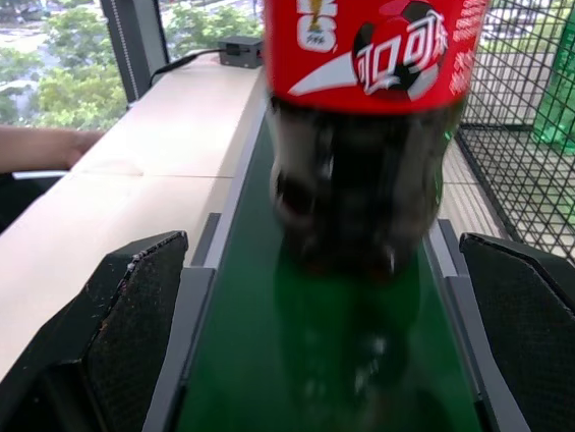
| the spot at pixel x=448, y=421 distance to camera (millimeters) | 103 |
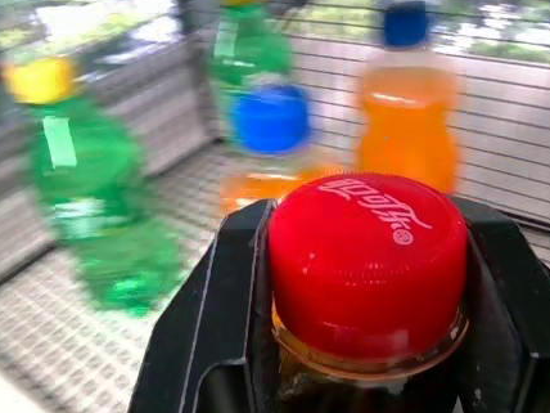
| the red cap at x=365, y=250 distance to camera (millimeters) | 71 |
